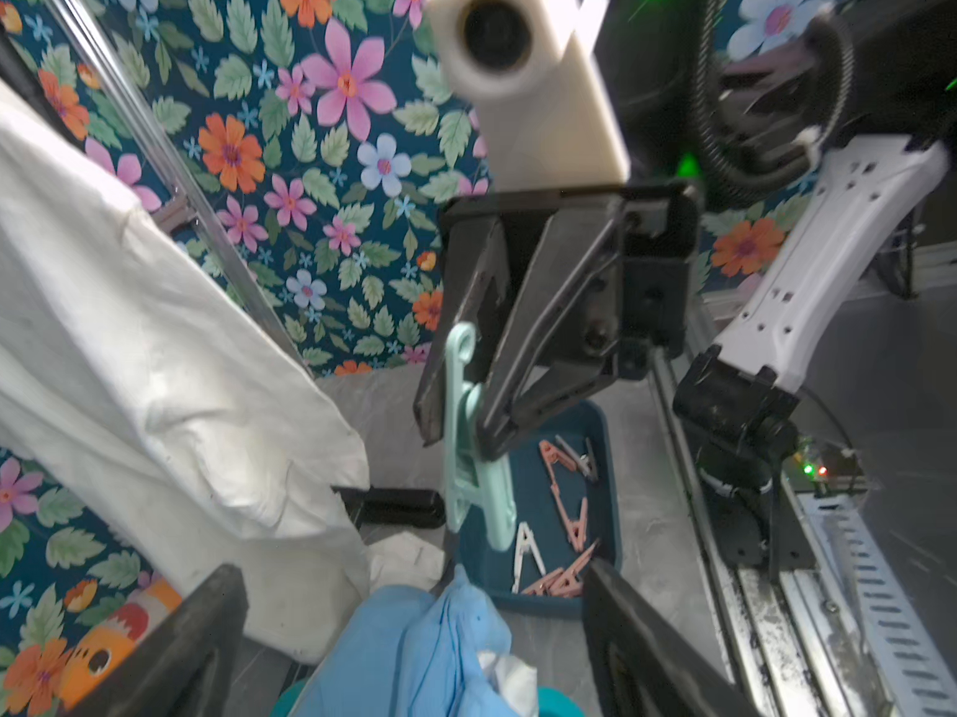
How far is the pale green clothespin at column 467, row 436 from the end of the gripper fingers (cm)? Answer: ~4.8 cm.
